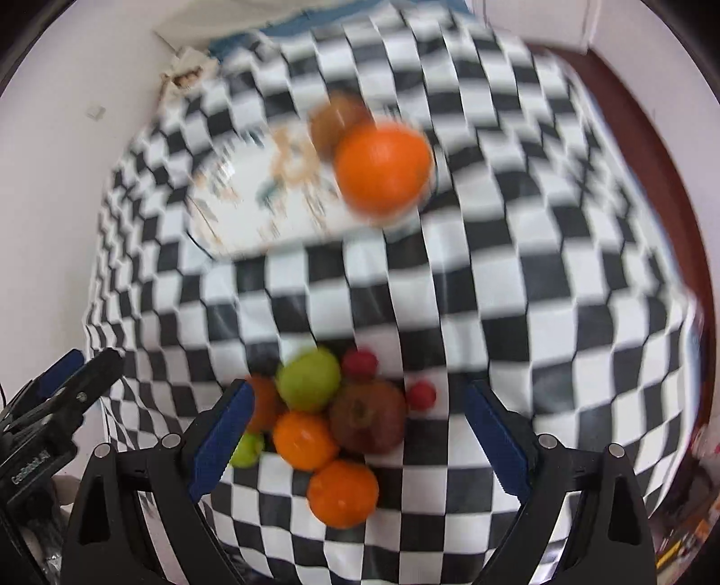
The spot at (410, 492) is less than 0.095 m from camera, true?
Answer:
No.
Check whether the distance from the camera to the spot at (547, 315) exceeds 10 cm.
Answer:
Yes.
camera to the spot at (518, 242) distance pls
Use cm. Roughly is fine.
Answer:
18 cm.
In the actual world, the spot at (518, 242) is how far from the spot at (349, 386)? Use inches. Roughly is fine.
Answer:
7 in.
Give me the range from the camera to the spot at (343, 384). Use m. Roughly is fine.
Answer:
0.22 m.
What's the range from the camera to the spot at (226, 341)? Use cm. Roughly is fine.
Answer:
24 cm.
